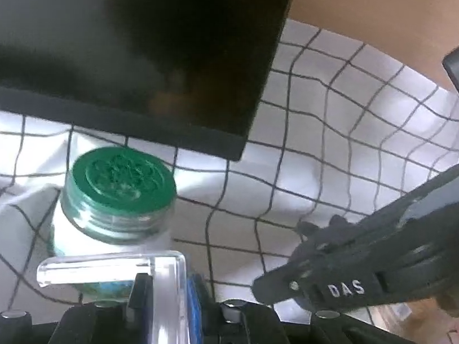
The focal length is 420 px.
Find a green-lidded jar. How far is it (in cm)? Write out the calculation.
Pixel: (115, 203)
Edges: (58, 201), (174, 201)
Span in pixels = 174 - 58 = 116 px
Physical span ≈ 6.6 cm
Distance = focal length * physical span / span in pixels = 420 * 6.6 / 116 = 23.9 cm
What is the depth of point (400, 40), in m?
0.355
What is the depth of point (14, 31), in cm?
22.9
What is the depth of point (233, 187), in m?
0.345
